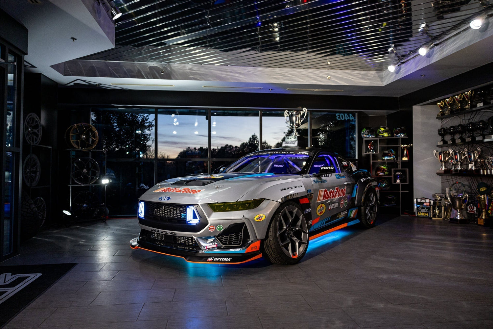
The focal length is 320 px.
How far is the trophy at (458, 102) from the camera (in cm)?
696.5
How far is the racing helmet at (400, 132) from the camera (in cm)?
797.3
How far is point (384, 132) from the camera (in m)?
8.164
